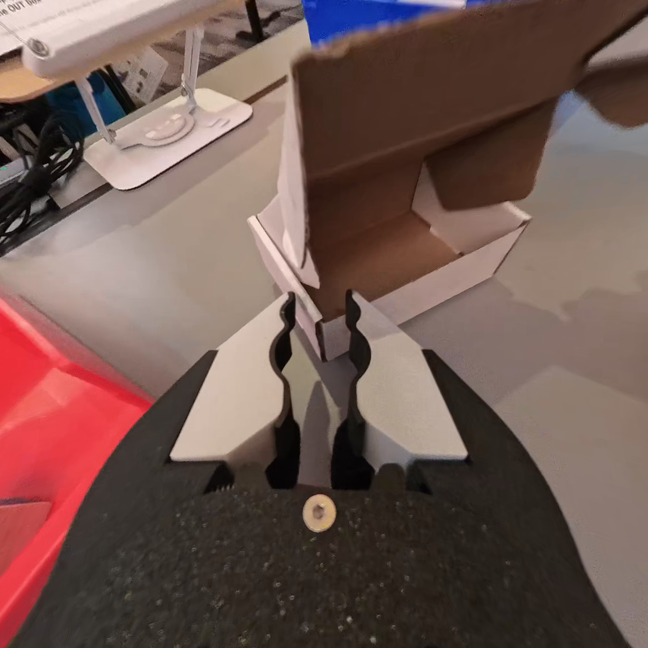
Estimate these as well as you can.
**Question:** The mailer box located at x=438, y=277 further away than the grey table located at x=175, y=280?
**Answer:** No

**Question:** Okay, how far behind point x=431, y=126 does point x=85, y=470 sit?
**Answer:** Depth-wise, point x=85, y=470 exceeds point x=431, y=126 by 8.2 centimetres.

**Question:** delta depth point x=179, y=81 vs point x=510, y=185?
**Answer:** The depth gap between point x=510, y=185 and the farther point x=179, y=81 is 194.5 centimetres.

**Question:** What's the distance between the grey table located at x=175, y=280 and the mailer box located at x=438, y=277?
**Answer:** As the crow flies, the grey table located at x=175, y=280 to the mailer box located at x=438, y=277 is 23.6 centimetres.

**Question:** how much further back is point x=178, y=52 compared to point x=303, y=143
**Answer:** The depth gap between point x=303, y=143 and the farther point x=178, y=52 is 234.9 centimetres.

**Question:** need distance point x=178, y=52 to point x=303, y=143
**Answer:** Measured in 3D, the distance from point x=178, y=52 to point x=303, y=143 is 358.5 centimetres.

